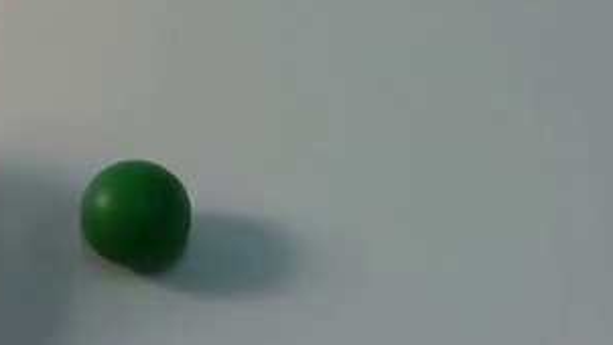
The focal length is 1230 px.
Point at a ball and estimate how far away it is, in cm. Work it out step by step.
Location: (137, 216)
Endpoints: (84, 192), (187, 235)
Apparent span = sqrt((187 - 84)^2 + (235 - 192)^2) = 112 px
Real span ≈ 4.4 cm
Distance = focal length * real span / apparent span = 1230 * 4.4 / 112 = 48.3 cm
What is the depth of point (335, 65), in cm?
57.8
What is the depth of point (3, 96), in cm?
57.7
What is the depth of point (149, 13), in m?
0.611
